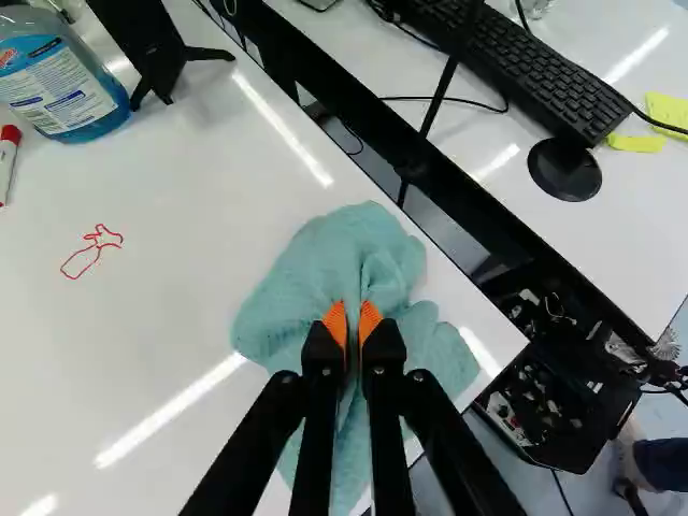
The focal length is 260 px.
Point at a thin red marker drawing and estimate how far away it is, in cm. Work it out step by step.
Location: (82, 260)
Opposite edges: (64, 273), (113, 232)
Size in the image = sqrt((113 - 64)^2 + (273 - 232)^2) = 64 px
True size: about 6.6 cm
Depth = focal length * true size / size in the image = 260 * 6.6 / 64 = 26.8 cm
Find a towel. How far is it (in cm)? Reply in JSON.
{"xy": [352, 255], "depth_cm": 22.0}
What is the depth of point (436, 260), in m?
0.278
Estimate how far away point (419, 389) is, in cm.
11.8
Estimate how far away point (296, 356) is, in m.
0.195
